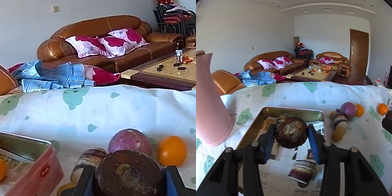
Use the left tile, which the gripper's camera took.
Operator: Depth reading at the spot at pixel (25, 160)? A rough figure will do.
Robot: roughly 0.3 m
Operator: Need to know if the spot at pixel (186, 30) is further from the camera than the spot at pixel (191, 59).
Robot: yes
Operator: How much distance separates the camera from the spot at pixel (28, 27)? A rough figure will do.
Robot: roughly 2.6 m
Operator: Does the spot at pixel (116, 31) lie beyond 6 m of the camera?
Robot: no
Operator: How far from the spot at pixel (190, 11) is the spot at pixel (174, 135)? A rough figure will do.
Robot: roughly 4.2 m
